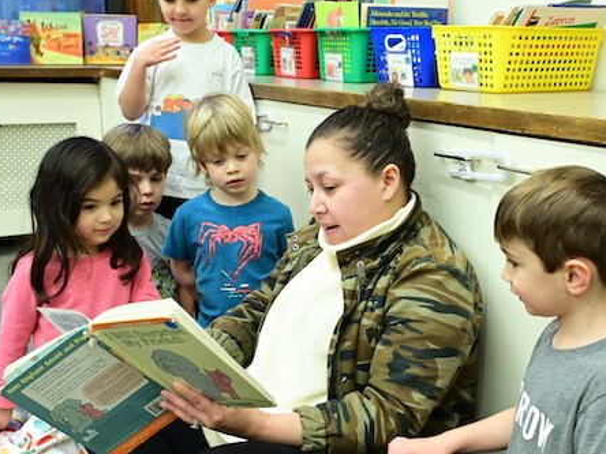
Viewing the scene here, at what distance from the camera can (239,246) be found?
1.86 meters

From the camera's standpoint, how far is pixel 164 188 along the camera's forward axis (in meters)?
2.14

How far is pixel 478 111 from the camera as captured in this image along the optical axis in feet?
4.63

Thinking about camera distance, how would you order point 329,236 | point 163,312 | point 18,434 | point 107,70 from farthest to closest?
1. point 107,70
2. point 18,434
3. point 329,236
4. point 163,312

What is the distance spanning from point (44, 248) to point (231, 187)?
42 centimetres

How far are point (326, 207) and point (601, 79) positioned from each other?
0.85 metres

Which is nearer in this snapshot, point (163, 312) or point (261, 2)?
point (163, 312)

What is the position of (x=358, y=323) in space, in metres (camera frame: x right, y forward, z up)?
(0.09, 1.35, -0.16)

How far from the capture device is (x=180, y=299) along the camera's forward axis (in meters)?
2.04

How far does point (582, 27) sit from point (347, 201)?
0.77 meters

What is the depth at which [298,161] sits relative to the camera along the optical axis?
2054mm

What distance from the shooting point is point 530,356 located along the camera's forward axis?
1.36 m

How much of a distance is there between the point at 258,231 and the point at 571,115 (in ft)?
2.68

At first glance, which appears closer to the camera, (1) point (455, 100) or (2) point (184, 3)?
(1) point (455, 100)

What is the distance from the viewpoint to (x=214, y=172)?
6.07 ft

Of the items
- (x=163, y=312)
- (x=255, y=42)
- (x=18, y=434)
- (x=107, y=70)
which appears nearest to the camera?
(x=163, y=312)

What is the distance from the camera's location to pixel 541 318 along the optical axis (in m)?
1.33

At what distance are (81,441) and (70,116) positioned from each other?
2.39 metres

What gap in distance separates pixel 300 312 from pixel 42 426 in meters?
0.63

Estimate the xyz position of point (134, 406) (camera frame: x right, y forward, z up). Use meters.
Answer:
(-0.27, 1.34, -0.29)

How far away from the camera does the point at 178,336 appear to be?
1.07 metres

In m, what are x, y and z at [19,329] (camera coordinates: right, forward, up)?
(-0.57, 1.70, -0.21)

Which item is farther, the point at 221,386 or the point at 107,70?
the point at 107,70
